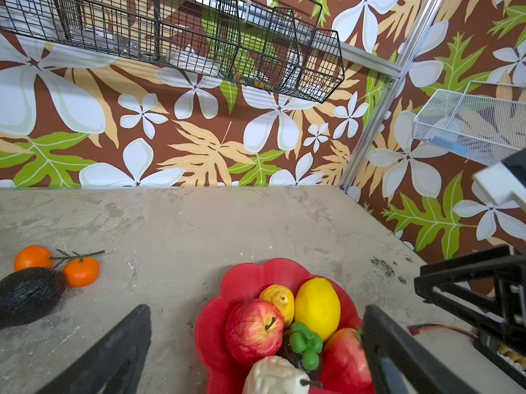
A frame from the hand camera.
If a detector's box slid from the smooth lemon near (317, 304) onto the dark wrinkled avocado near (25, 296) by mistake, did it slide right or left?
left

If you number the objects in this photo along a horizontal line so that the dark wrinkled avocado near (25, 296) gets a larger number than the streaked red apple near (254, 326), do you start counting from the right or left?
right

